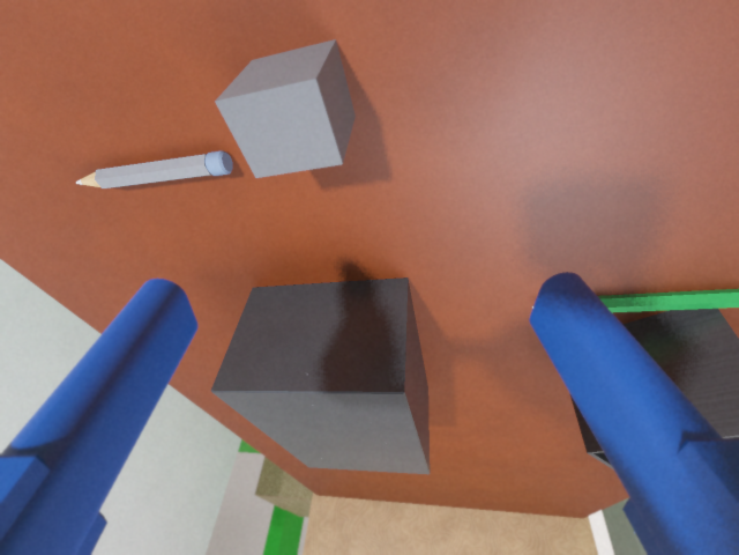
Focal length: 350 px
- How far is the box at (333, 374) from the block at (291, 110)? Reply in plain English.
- Looks like 12.6 cm.
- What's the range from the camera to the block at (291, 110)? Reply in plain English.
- Maybe 10.7 cm.
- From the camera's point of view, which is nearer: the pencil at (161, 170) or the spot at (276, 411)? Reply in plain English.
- The pencil at (161, 170).
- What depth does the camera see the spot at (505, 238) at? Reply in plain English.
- I'd say 18.5 cm.
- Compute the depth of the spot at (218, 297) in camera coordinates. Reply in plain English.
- 25.2 cm.
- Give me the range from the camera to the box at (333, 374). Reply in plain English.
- Somewhere near 18.1 cm.
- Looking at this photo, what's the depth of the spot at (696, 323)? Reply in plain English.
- Looks like 20.2 cm.
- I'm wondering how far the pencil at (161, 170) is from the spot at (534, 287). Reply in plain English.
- Around 21.1 cm.
